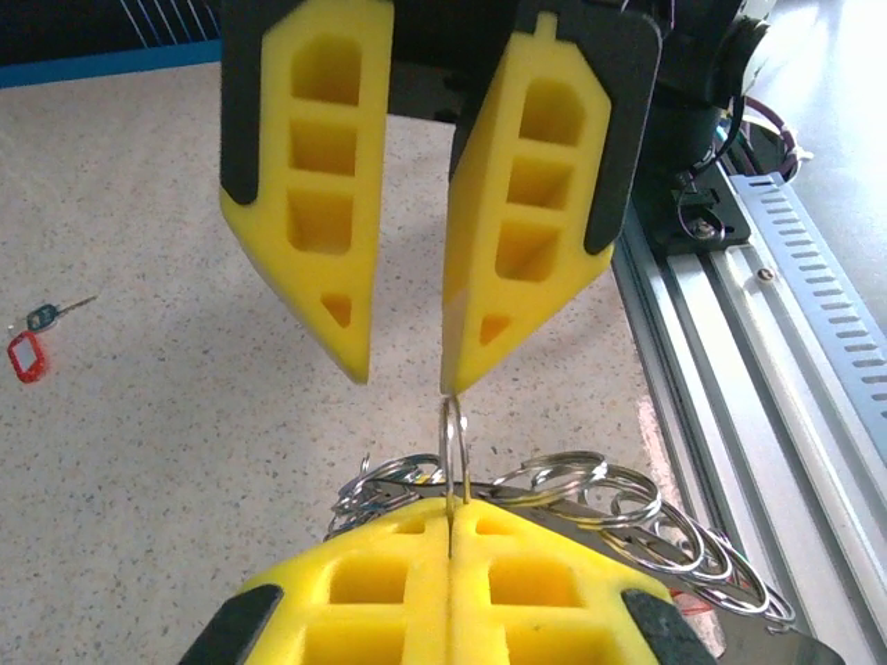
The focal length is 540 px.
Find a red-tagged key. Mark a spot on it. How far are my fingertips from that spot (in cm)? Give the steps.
Where the fingertips would meet: at (450, 529), depth ≈ 9.3 cm
Red-tagged key: at (25, 352), depth ≈ 38.7 cm
Forward = object depth - fingertip depth = 38.7 - 9.3 = 29.4 cm
Right of the fingertips ≈ -30.4 cm
Down from the fingertips ≈ -1.9 cm
Total distance = sqrt(forward^2 + right^2 + down^2) = sqrt(29.4^2 + (-30.4)^2 + (-1.9)^2) = 42.3 cm
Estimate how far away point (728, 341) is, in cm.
34.0
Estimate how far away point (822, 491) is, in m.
0.285
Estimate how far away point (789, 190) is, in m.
0.407
